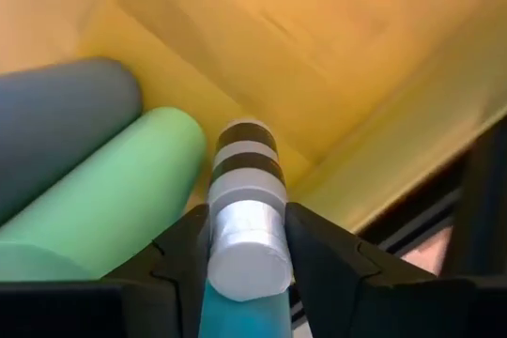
Does the grey-blue bottle near <20, 141> have to shift right to be in line with the gripper, which stays put?
(A) No (B) Yes
Answer: B
what's the camera-frame offset from the grey-blue bottle near <20, 141> to the white cap near <249, 268> (left/right, up/down, forward/back)?
(A) 7.2cm left / 3.8cm up / 0.5cm back (B) 7.2cm right / 3.8cm up / 0.5cm back (C) 7.2cm left / 3.8cm down / 0.5cm back (D) 7.2cm right / 3.8cm down / 0.5cm back
Answer: D
Which is farther from the fingertips of the gripper in this image, the small white-capped bottle near <248, 234> or the green bottle near <104, 196>?
(A) the green bottle (B) the small white-capped bottle
Answer: A
